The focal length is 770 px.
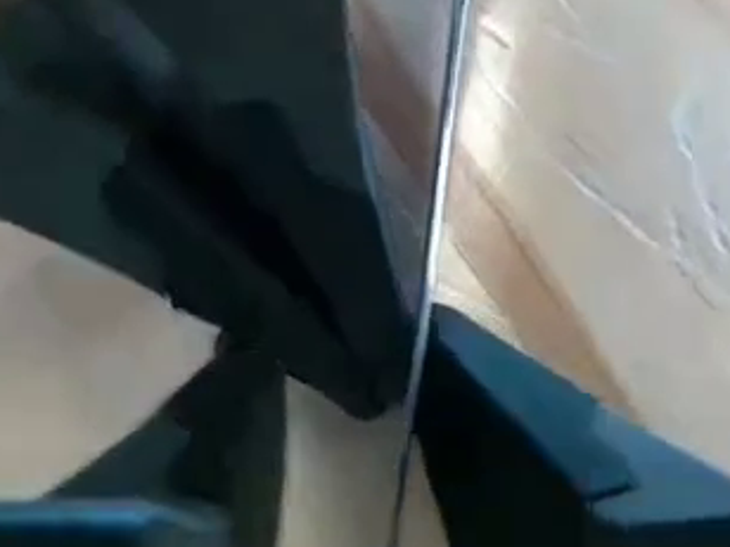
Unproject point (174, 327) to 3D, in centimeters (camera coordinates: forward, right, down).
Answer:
(10.3, -2.6, 0.7)

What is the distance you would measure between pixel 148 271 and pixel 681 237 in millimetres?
63

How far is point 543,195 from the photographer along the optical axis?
91 millimetres

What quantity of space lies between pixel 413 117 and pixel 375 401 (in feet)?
0.117

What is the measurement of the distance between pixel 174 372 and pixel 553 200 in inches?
2.06

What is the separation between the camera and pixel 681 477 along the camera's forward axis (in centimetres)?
6.7

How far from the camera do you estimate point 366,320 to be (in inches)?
3.70

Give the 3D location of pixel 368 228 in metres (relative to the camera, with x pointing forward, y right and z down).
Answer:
(0.093, 0.000, -0.006)

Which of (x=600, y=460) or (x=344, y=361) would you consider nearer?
(x=600, y=460)

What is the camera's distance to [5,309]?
0.111 metres

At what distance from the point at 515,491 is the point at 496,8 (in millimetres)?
58

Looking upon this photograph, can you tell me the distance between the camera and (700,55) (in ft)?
0.291

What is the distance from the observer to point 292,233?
0.096m

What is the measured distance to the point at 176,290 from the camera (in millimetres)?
98

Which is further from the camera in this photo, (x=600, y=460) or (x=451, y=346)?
(x=451, y=346)

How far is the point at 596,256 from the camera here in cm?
8.9

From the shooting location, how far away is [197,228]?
0.306 feet

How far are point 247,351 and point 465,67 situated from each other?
44 millimetres

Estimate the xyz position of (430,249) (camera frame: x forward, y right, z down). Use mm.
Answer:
(94, 8, -3)

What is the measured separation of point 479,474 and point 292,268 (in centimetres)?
3.3
